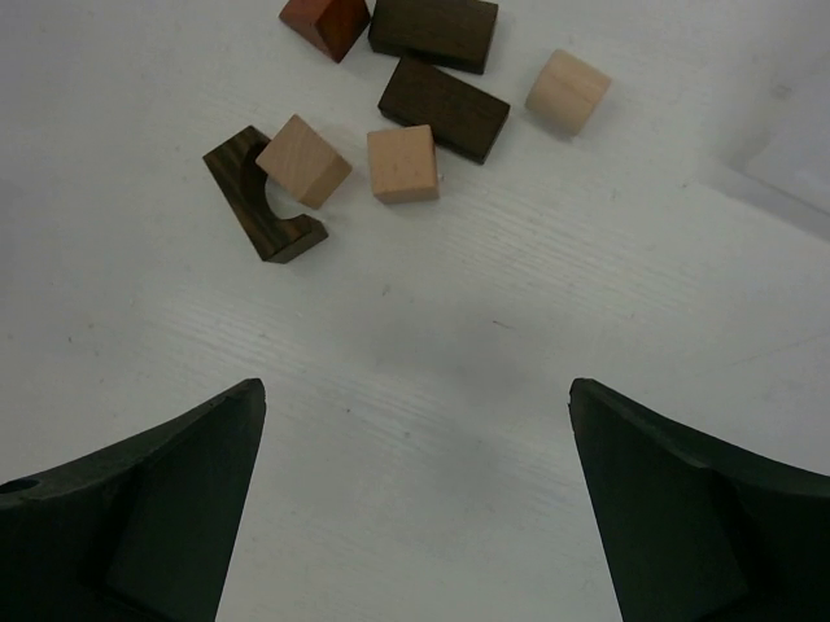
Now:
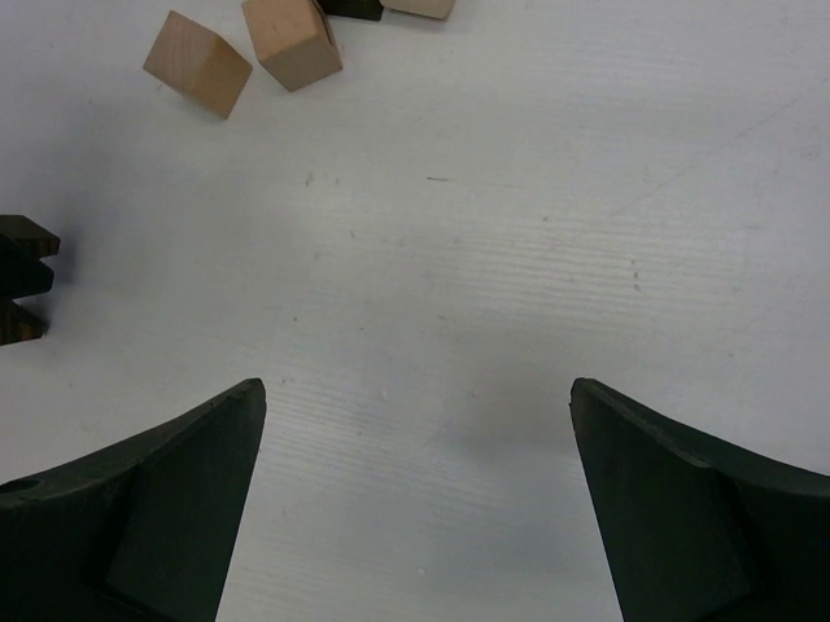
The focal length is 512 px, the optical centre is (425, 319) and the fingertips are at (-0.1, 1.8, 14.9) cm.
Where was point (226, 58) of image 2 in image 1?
[335, 171]
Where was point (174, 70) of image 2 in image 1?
[287, 175]
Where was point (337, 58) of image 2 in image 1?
[437, 190]
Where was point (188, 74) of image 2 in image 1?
[300, 183]
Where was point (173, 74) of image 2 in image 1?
[285, 178]
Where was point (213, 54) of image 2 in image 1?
[327, 170]
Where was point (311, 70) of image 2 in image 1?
[412, 197]
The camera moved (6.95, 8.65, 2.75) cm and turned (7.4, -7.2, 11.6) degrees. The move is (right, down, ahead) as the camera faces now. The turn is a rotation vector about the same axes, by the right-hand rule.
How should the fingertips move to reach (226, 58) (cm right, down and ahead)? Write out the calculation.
In image 1: (335, 171)
Lens distortion: small
With the camera's turn undone = (335, 171) rotated by (-7.4, 7.2, -11.6) degrees = (381, 256)
Parallax in y = 256 − 58 = 198 px
Pixels from centre = 256 − 319 = -63 px
Depth = (focal length × move down − pixels from centre × move ahead) / parallax = (512 × 8.65 − (-63) × 2.75) / 198 = (4428.8 − (-173.25)) / 198 = 4602.05 / 198 = 23.2 cm
Right of the camera ≈ -9.1 cm
Down from the camera ≈ -12.0 cm
Offset = (right, down, depth) − fingertips = (-9.1, -12.0, 23.2) − (-0.1, 1.8, 14.9) = (-9.0, -13.8, 8.3) cm
Between the fingers? no
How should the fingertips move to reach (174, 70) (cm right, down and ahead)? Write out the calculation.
In image 1: (287, 175)
Lens distortion: small
With the camera's turn undone = (287, 175) rotated by (-7.4, 7.2, -11.6) degrees = (338, 269)
Parallax in y = 269 − 70 = 199 px
Pixels from centre = 269 − 319 = -50 px
Depth = (focal length × move down − pixels from centre × move ahead) / parallax = (512 × 8.65 − (-50) × 2.75) / 199 = (4428.8 − (-137.5)) / 199 = 4566.3 / 199 = 22.9 cm
Right of the camera ≈ -11.4 cm
Down from the camera ≈ -11.3 cm
Offset = (right, down, depth) − fingertips = (-11.4, -11.3, 22.9) − (-0.1, 1.8, 14.9) = (-11.3, -13.1, 8.0) cm
Between the fingers? no
